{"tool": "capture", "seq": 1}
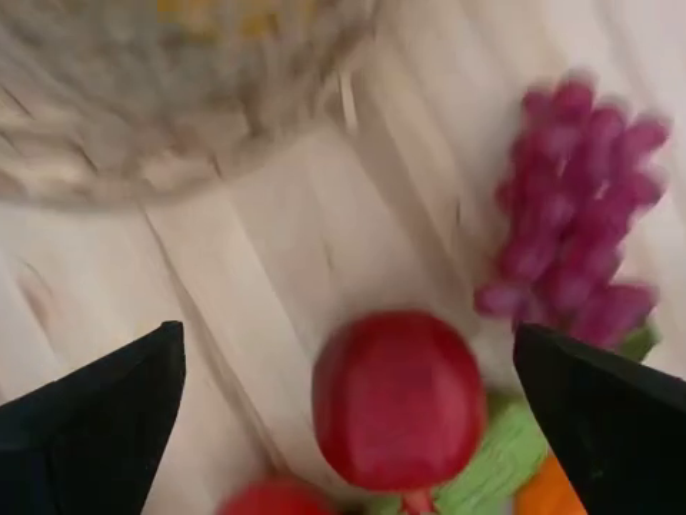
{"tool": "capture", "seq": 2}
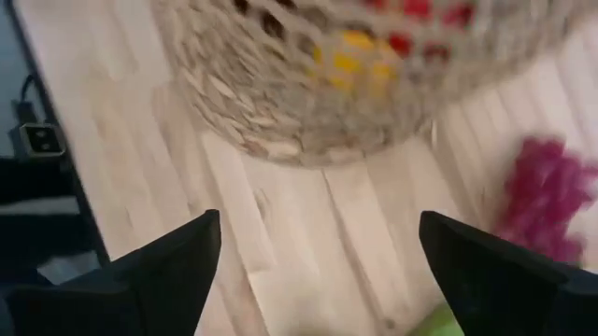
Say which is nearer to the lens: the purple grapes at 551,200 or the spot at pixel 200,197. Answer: That's the purple grapes at 551,200.
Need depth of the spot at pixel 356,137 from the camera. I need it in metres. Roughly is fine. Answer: Depth: 0.34 m.
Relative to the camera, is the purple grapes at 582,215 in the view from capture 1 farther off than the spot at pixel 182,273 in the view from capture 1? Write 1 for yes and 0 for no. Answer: 0
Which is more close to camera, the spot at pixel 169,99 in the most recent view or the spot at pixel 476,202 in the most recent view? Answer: That's the spot at pixel 476,202 in the most recent view.
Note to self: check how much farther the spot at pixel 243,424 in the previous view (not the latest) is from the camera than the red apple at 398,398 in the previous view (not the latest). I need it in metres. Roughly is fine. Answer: Looks like 0.07 m.
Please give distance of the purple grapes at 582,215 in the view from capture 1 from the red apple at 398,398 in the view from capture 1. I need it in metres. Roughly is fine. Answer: They're about 0.11 m apart.
